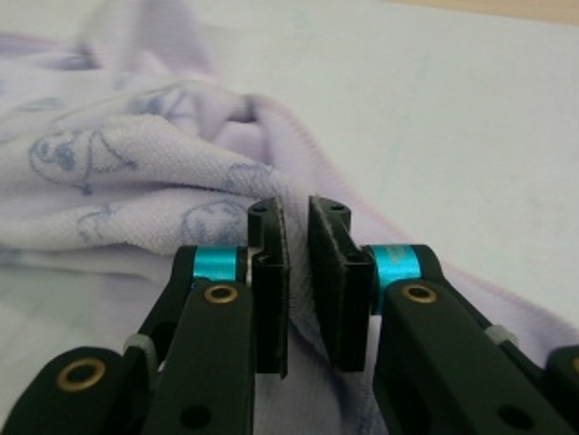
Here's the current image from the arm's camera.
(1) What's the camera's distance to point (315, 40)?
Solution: 24.5 centimeters
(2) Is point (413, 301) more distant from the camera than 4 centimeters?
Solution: Yes
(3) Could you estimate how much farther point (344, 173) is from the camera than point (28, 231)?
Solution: 4.7 centimeters
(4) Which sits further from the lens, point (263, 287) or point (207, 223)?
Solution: Point (207, 223)
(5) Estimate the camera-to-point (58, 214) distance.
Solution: 13.8 centimeters
